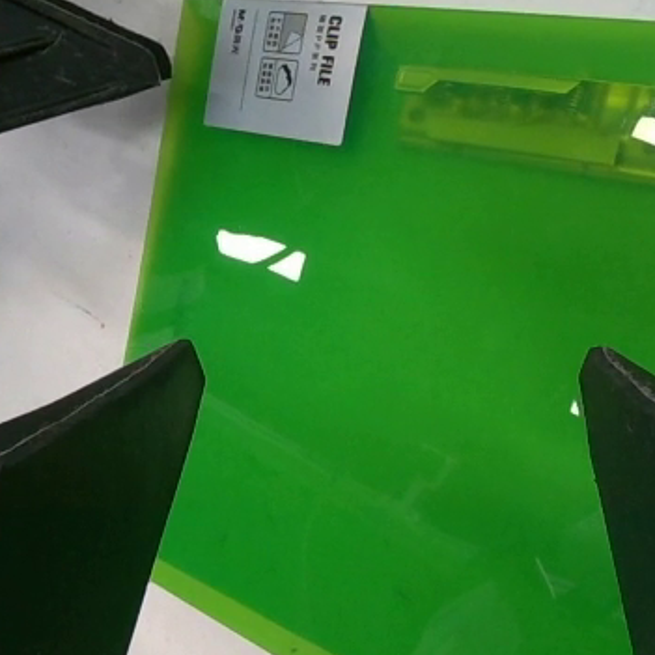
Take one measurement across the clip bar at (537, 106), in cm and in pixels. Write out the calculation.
Real size ≈ 2.8 cm
Opposite edges: (532, 157), (541, 77)
Size in the image = √((541 - 532)² + (157 - 77)²) = 81 px
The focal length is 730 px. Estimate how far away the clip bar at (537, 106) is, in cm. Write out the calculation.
Depth = focal length · real size / size in the image = 730 · 2.8 / 81 = 25.2 cm
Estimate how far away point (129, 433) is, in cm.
11.5
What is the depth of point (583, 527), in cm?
23.2
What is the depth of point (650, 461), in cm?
11.0
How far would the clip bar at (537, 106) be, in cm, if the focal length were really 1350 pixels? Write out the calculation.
Depth = focal length · real size / size in the image = 1350 · 2.8 / 81 = 46.7 cm
